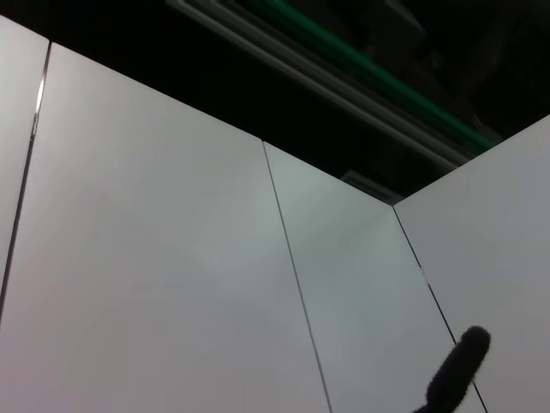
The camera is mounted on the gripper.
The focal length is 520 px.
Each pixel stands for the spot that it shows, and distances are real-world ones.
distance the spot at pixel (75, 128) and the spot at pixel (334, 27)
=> Roughly 1.16 m.
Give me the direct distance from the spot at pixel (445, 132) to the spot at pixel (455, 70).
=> Roughly 0.23 m.
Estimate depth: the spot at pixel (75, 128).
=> Roughly 0.65 m.
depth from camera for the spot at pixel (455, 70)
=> Roughly 1.82 m.
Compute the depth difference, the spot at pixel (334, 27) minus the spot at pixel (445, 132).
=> Roughly -0.31 m.
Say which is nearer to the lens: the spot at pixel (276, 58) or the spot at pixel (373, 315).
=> The spot at pixel (373, 315).
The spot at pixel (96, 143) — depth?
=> Roughly 0.66 m.
